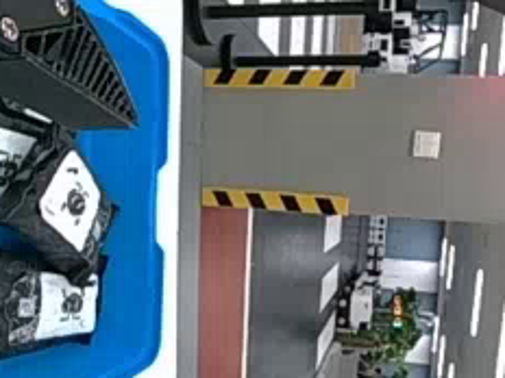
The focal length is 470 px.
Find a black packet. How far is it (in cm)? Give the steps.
Location: (57, 209)
Endpoints: (34, 246), (93, 176)
Size in pixels = √((93 − 34)² + (246 − 176)²) = 92 px
Real size ≈ 7.0 cm
Depth = focal length × real size ÷ size in pixels = 470 × 7.0 ÷ 92 = 35.8 cm
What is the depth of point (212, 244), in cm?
285.9
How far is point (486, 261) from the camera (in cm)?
825.7
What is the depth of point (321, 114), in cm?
238.3
